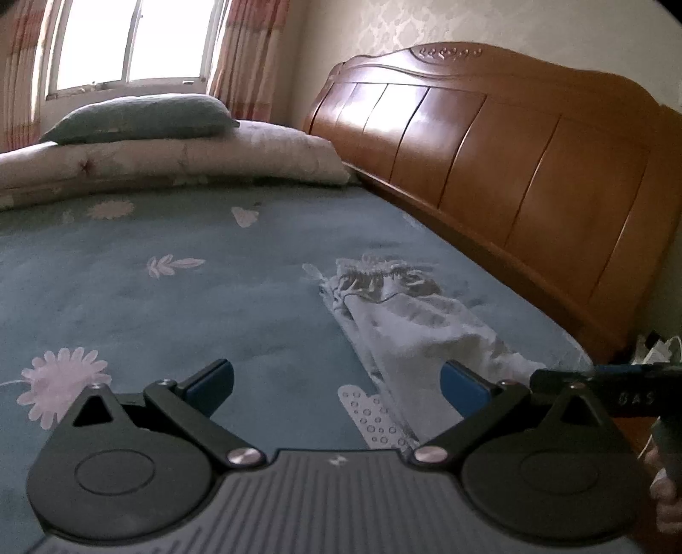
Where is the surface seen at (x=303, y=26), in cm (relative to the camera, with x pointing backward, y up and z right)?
(-190.4, 210.9, -28.1)

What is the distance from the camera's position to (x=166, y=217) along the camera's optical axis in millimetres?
667

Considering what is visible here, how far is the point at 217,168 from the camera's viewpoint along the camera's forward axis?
0.89m

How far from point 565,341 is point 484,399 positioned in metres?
0.57

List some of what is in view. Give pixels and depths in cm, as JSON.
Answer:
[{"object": "teal bedspread", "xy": [171, 307], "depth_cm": 41.5}, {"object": "pale folded garment", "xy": [409, 315], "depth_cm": 45.3}, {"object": "wooden headboard", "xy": [490, 171], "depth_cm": 68.7}]

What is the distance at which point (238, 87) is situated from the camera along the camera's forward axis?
76.83 inches

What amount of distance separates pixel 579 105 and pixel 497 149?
0.26 m

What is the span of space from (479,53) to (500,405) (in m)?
1.05

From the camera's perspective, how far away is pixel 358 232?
0.77 meters

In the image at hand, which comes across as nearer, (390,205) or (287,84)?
(390,205)

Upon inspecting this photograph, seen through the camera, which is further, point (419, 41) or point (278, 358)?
point (419, 41)

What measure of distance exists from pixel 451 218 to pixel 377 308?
48.1 cm

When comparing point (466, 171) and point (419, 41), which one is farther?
point (419, 41)

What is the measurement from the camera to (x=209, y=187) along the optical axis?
2.928 ft

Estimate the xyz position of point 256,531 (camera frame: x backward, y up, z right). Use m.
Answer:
(-0.038, -0.040, -0.013)

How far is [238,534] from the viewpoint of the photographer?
37 millimetres

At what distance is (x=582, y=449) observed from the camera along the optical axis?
0.05 meters

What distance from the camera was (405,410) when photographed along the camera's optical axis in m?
0.32
